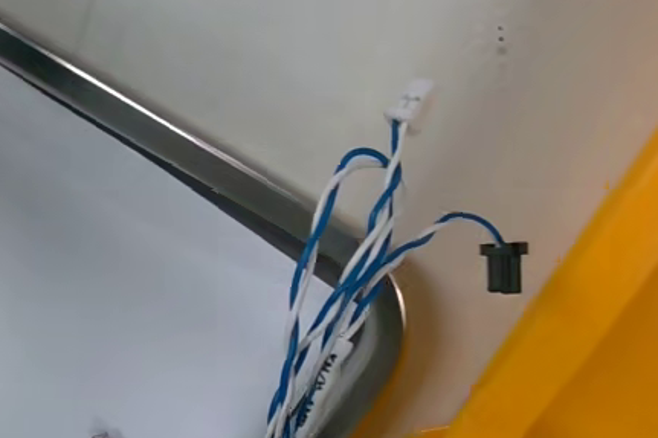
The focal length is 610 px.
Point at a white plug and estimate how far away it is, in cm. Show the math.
Pixel: (409, 106)
Endpoints: (398, 119), (429, 80)
Size in pixels = √((429 - 398)² + (119 - 80)²) = 50 px
Actual size ≈ 1.6 cm
Depth = focal length × actual size / size in pixels = 610 × 1.6 / 50 = 19.5 cm
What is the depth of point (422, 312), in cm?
22.9
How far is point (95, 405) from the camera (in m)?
0.273
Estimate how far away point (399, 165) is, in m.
0.210
